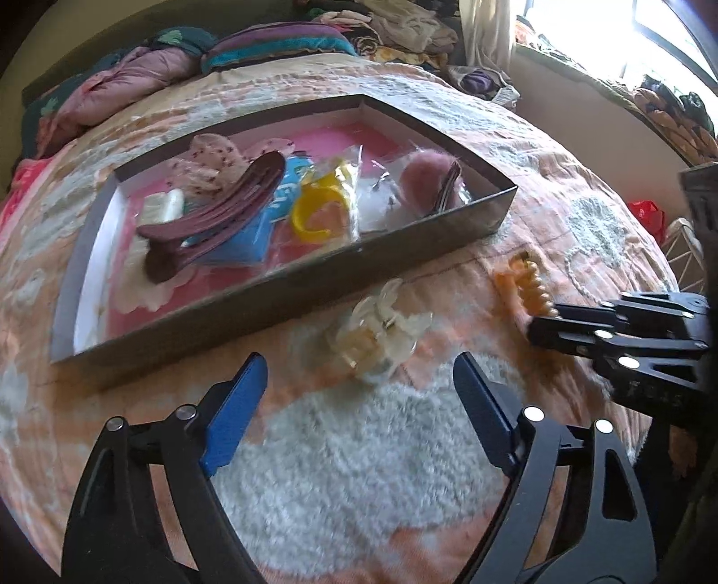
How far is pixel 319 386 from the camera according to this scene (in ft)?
0.404

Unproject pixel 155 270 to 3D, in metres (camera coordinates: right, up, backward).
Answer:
(-0.098, 0.008, -0.107)

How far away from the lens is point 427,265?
16.6cm

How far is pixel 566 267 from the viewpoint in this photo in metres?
0.174

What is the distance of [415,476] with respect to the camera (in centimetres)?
10.1

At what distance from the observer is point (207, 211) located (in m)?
0.132

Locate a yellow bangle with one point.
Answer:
(321, 210)

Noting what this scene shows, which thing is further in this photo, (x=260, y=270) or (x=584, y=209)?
(x=584, y=209)

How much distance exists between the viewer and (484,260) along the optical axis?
0.170m

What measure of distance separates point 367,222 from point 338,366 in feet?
0.277

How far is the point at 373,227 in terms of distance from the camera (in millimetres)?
159

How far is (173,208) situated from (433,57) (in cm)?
183.7

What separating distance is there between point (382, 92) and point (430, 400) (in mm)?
498

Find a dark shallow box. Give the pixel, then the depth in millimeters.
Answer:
(287, 287), 118 millimeters

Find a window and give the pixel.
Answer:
(628, 40)

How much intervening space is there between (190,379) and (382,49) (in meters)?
1.723

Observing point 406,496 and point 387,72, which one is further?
point 387,72

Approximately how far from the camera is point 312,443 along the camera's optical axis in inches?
4.24

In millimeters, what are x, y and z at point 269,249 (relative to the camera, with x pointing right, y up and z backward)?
(-50, 21, -150)

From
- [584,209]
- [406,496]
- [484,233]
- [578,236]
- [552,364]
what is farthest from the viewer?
[584,209]
